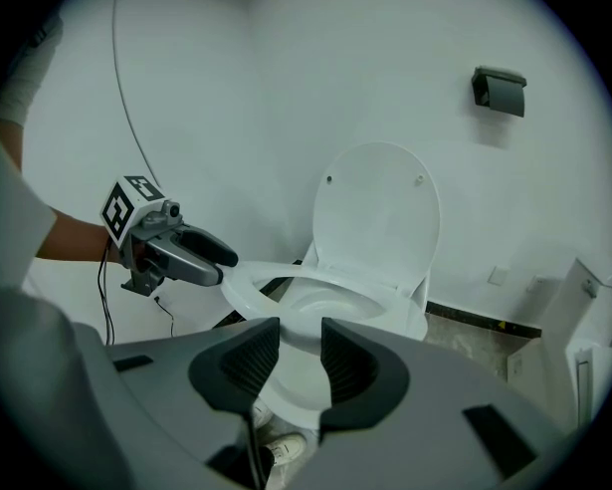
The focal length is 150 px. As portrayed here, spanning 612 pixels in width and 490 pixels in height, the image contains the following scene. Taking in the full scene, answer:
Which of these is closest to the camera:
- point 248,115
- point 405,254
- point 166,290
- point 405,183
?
point 405,183

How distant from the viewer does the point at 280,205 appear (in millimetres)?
1024

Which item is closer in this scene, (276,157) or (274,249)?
(276,157)

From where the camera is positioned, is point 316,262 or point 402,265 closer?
point 402,265

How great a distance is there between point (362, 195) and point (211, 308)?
89.0cm

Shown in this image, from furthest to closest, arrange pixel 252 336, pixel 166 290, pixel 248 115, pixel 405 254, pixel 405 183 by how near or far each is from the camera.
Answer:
pixel 248 115 → pixel 166 290 → pixel 405 254 → pixel 405 183 → pixel 252 336

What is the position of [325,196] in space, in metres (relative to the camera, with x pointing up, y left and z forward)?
(0.156, -0.064, 0.468)

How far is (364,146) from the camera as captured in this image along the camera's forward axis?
34.8 centimetres

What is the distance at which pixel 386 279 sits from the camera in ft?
1.348

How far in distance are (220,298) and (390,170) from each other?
94.5 centimetres

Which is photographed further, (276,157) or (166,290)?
(276,157)

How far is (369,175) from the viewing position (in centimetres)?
36.8

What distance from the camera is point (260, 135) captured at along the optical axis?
0.791 meters

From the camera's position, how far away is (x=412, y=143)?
440mm

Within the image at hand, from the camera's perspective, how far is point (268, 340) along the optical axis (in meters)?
0.084

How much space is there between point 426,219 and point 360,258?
0.219m

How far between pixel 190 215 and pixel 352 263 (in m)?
0.729

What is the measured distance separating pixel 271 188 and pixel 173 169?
0.575 meters

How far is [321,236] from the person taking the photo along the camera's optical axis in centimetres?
51.6

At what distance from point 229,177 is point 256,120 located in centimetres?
42.3

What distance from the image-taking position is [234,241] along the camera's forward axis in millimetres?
800

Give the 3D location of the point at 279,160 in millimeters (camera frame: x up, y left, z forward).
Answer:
(537, 170, 875)

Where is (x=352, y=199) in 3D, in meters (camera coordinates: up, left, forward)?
(0.133, -0.137, 0.421)
